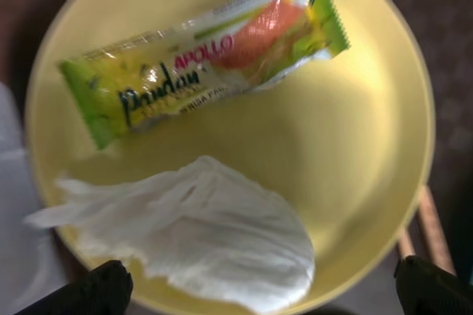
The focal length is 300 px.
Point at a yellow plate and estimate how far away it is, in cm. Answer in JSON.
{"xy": [326, 136], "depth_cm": 15.6}
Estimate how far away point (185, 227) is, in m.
0.132
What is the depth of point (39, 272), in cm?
14.0
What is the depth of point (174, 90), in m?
0.148
